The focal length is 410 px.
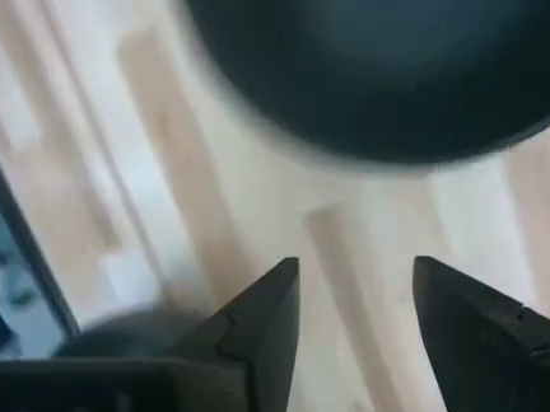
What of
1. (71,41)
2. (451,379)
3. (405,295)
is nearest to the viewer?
(451,379)

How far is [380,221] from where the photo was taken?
0.269 meters

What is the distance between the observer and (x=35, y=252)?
371 mm

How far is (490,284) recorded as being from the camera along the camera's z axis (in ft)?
0.840

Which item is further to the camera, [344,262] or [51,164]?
[51,164]

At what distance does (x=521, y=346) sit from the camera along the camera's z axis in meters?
0.058

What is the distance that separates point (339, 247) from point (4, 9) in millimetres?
297

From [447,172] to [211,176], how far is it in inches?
6.30

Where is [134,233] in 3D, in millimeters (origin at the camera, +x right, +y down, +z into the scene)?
(-108, 21, 334)

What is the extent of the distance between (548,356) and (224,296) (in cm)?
28.3

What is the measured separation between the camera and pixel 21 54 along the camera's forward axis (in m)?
0.323

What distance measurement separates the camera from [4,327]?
1.338 ft

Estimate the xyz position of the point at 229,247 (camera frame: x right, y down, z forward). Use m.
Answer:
(-0.032, 0.030, 0.310)

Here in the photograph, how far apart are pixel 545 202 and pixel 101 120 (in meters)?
0.308

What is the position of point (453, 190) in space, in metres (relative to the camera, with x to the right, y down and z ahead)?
(0.112, -0.010, 0.249)

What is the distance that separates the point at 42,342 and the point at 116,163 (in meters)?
0.198

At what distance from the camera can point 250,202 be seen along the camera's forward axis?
29.6 centimetres

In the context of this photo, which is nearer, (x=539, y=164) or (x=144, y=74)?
(x=539, y=164)

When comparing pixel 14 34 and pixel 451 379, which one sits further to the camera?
pixel 14 34

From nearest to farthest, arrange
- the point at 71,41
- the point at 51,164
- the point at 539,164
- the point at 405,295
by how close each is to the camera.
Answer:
the point at 539,164
the point at 405,295
the point at 71,41
the point at 51,164

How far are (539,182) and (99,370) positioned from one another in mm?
262

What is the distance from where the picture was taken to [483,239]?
0.250 metres

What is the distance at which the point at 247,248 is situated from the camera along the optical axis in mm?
306
